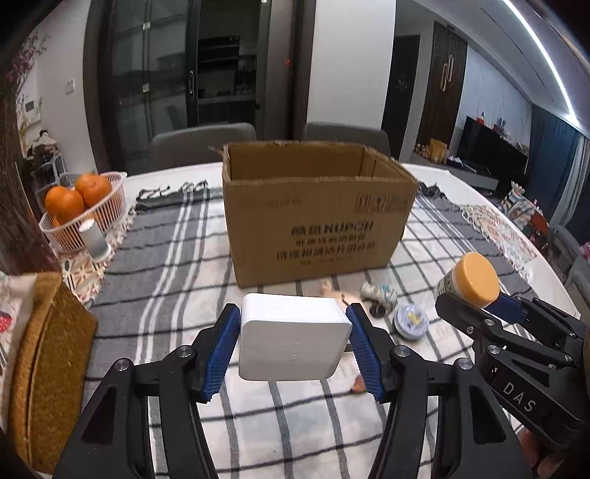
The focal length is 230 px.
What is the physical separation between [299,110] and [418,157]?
1.88 m

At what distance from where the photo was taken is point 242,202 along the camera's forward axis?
20.9 cm

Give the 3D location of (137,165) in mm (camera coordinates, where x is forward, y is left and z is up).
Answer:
(1343, 1176, 644)

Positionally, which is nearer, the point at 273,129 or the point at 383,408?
the point at 383,408

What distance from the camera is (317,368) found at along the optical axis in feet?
0.33

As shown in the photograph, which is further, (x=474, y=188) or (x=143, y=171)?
(x=474, y=188)

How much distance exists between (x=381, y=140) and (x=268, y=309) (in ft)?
2.94

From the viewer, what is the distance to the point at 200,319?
10.04 inches

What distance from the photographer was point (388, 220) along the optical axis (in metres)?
0.27

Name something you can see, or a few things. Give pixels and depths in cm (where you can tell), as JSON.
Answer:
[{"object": "small figurine", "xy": [378, 293], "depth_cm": 27.9}, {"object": "open cardboard box", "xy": [317, 213], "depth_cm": 23.7}, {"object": "round tin", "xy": [411, 321], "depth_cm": 24.7}, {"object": "white power adapter", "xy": [293, 337], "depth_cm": 9.6}, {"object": "woven mat", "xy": [52, 369]}]

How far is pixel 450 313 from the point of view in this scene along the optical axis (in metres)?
0.12

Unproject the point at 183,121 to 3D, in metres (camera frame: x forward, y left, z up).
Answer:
(1.244, 0.746, 0.888)

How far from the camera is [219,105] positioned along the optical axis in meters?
2.66

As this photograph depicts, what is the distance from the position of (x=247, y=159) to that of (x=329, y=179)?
16.0cm

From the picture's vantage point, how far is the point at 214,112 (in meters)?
2.72

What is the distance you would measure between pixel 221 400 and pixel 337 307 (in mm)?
171

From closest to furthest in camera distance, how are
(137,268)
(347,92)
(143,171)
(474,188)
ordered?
(137,268)
(347,92)
(143,171)
(474,188)

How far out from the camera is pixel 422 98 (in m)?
2.00
